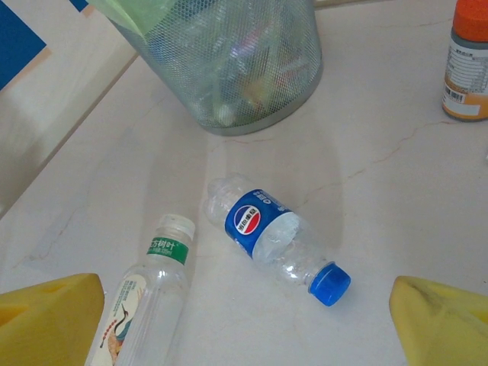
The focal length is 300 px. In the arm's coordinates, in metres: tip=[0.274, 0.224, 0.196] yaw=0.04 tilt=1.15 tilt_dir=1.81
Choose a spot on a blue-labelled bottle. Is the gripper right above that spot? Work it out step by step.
Blue-labelled bottle: pixel (271, 232)
Spot straight below the gripper: (338, 357)
Offset right in the image ~ -0.032 m
Offset up in the image ~ 0.086 m
Image right, in the arm's axes = (cos(yaw), sin(yaw)) = (cos(0.04), sin(0.04)) = (0.999, 0.040)
Image up, in the arm's axes = (-sin(yaw), cos(yaw)) = (-0.040, 0.999)
Move = offset right * image right + offset up * image up = -0.032 * (0.999, 0.040) + 0.086 * (-0.040, 0.999) = (-0.035, 0.085) m
Goal = tip + move = (0.274, 0.224) + (-0.035, 0.085) = (0.239, 0.309) m
Length of the move = sqrt((-0.035)**2 + 0.085**2) = 0.092 m
Lined up (within 0.02 m)? 0.092 >= 0.02, so no
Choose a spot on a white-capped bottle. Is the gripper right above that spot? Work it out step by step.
White-capped bottle: pixel (152, 293)
Spot straight below the gripper: (338, 357)
Offset right in the image ~ -0.146 m
Offset up in the image ~ 0.049 m
Image right, in the arm's axes = (cos(yaw), sin(yaw)) = (cos(0.04), sin(0.04)) = (0.999, 0.040)
Image up, in the arm's axes = (-sin(yaw), cos(yaw)) = (-0.040, 0.999)
Move = offset right * image right + offset up * image up = -0.146 * (0.999, 0.040) + 0.049 * (-0.040, 0.999) = (-0.148, 0.043) m
Goal = tip + move = (0.274, 0.224) + (-0.148, 0.043) = (0.126, 0.267) m
Length of the move = sqrt((-0.148)**2 + 0.043**2) = 0.154 m
Lined up (within 0.02 m)? 0.154 >= 0.02, so no
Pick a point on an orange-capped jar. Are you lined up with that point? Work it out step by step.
Orange-capped jar: pixel (466, 68)
Spot straight below the gripper: (338, 357)
Offset right in the image ~ 0.149 m
Offset up in the image ~ 0.197 m
Image right, in the arm's axes = (cos(yaw), sin(yaw)) = (cos(0.04), sin(0.04)) = (0.999, 0.040)
Image up, in the arm's axes = (-sin(yaw), cos(yaw)) = (-0.040, 0.999)
Move = offset right * image right + offset up * image up = 0.149 * (0.999, 0.040) + 0.197 * (-0.040, 0.999) = (0.141, 0.203) m
Goal = tip + move = (0.274, 0.224) + (0.141, 0.203) = (0.415, 0.427) m
Length of the move = sqrt(0.141**2 + 0.203**2) = 0.247 m
Lined up (within 0.02 m)? 0.247 >= 0.02, so no
